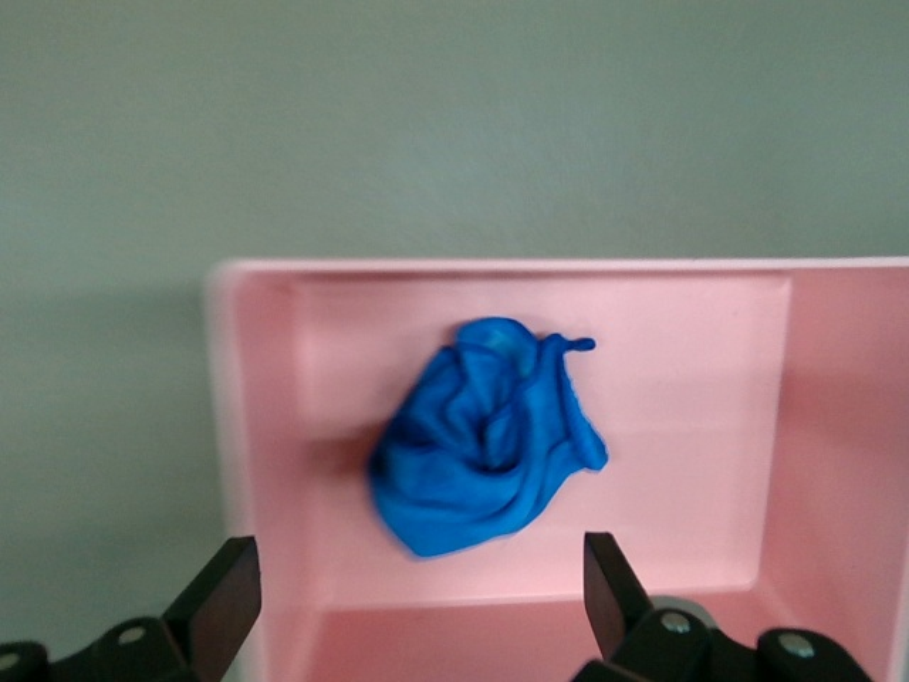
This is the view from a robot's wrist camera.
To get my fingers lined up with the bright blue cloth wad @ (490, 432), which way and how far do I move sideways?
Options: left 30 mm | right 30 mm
right 30 mm
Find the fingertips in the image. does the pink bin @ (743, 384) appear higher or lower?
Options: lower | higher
higher
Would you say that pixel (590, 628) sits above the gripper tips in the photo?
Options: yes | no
no
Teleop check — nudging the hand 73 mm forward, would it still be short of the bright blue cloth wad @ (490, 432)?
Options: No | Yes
Yes
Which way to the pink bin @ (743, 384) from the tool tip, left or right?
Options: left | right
right
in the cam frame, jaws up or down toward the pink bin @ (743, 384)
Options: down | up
up
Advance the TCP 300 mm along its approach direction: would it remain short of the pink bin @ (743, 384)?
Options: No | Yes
No
